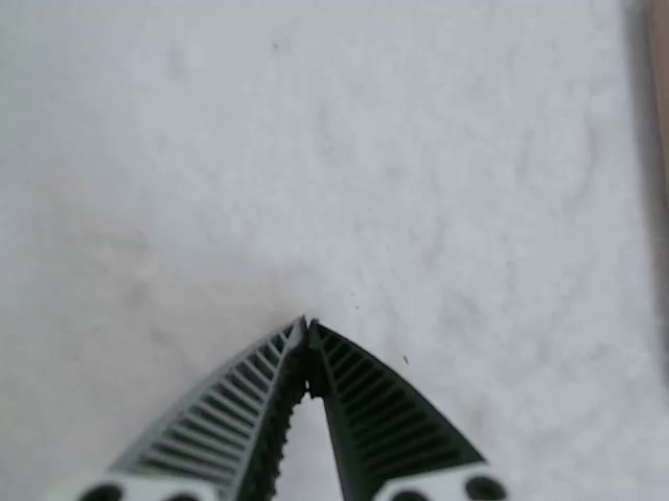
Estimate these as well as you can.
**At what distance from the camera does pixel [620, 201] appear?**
About 131 millimeters.

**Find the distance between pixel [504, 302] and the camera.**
About 133 millimeters.

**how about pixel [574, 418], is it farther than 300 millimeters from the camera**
No.

